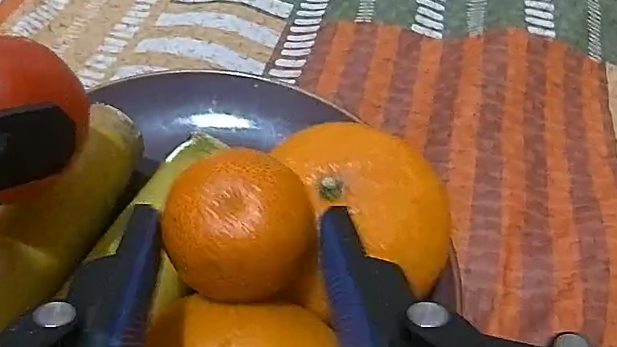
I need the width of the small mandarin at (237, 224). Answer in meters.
0.035 m

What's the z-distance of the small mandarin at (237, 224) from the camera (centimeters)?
10.4 cm

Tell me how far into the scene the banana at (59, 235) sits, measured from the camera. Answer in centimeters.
14.9 cm

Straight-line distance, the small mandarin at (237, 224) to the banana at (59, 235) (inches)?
2.9 in

